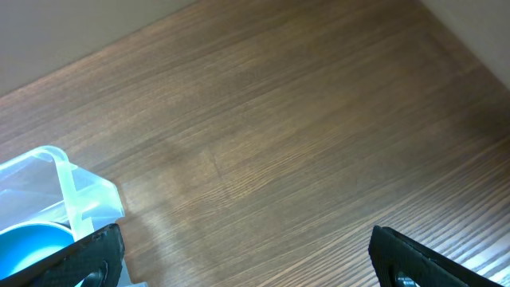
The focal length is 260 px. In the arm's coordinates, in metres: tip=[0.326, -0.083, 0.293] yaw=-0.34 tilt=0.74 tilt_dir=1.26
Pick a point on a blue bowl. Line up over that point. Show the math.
Blue bowl: at (33, 239)
Spot straight below the gripper: (260, 228)
Gap right in the image ~ -0.313 m
Gap up in the image ~ -0.016 m
Image right, in the arm's axes = (cos(yaw), sin(yaw)) = (cos(-0.34), sin(-0.34)) = (0.943, -0.333)
Image up, in the arm's axes = (-sin(yaw), cos(yaw)) = (0.333, 0.943)
Move = gap right * image right + gap up * image up = -0.313 * (0.943, -0.333) + (-0.016) * (0.333, 0.943) = (-0.300, 0.089) m
New position = tip + move = (0.326, -0.083) + (-0.300, 0.089) = (0.026, 0.006) m
Distance to move = sqrt((-0.300)**2 + 0.089**2) = 0.313 m
Lined up to begin with (within 0.02 m)? 0.313 >= 0.02, so no
